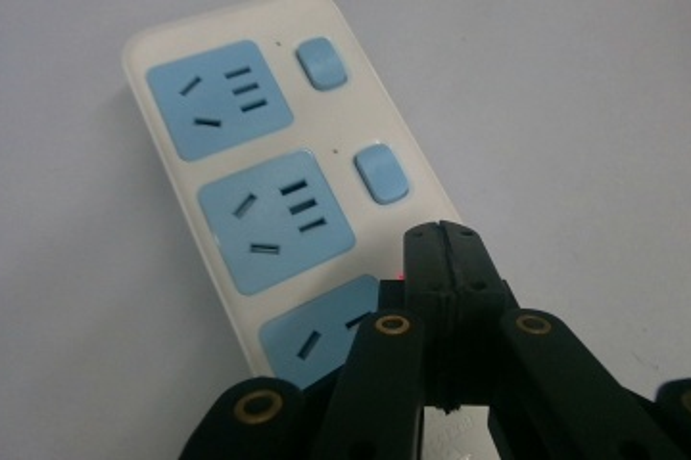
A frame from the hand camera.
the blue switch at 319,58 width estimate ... 12mm.
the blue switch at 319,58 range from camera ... 132mm.
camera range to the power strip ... 121mm.
